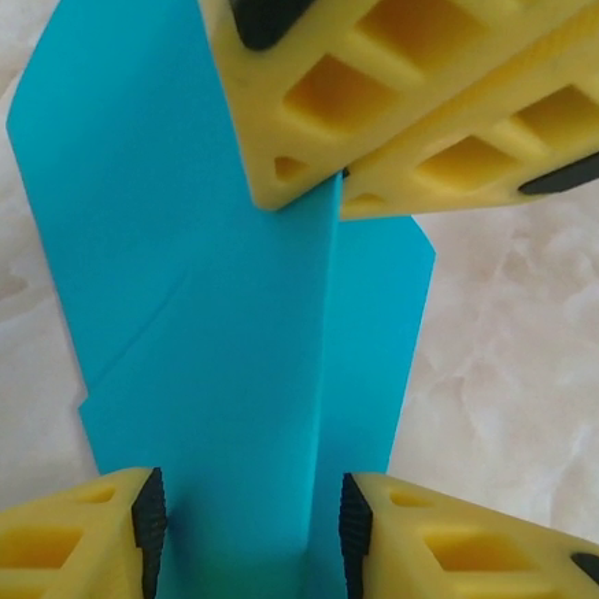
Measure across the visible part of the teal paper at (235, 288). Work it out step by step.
Physical span: about 9.8 cm
Edge pixels: (70, 331), (424, 241)
Span in the image = sqrt((424 - 70)^2 + (331 - 241)^2) = 365 px
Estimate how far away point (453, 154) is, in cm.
7.0
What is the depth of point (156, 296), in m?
0.122
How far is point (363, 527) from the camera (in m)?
0.079
